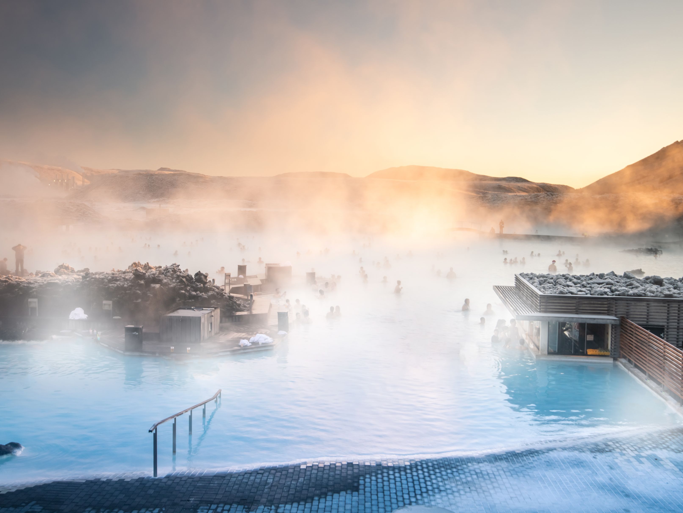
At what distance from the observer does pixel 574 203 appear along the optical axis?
67885 millimetres

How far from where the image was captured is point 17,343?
47.1 ft

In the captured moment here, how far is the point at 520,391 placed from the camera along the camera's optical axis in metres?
11.2

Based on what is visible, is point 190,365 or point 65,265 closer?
point 190,365

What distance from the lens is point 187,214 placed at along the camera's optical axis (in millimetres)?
67077

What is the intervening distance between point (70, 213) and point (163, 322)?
161 feet

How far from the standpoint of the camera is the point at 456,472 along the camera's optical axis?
6721 millimetres

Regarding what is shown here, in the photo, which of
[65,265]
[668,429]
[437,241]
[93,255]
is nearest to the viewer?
[668,429]

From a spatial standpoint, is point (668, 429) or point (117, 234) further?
point (117, 234)

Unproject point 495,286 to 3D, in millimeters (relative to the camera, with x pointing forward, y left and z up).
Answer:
(17970, -5553, -1097)

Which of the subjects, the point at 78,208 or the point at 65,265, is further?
the point at 78,208

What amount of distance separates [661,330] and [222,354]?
10860 millimetres

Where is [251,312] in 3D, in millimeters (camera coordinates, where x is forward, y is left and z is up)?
(16673, 3052, -1899)

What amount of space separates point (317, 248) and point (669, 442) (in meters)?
41.7

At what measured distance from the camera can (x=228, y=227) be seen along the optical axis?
65052mm

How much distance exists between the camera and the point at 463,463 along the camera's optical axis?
22.9 ft

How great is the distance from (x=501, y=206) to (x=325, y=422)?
227 ft

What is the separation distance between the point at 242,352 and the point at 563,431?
786 cm

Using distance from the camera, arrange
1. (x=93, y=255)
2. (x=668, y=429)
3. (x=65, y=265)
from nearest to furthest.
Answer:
(x=668, y=429) < (x=65, y=265) < (x=93, y=255)

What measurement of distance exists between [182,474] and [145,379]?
543 cm

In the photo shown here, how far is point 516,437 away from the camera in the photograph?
8.66m

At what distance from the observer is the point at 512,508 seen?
5.71 meters

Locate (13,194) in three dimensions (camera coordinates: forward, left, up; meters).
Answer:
(63.60, 43.01, 8.14)
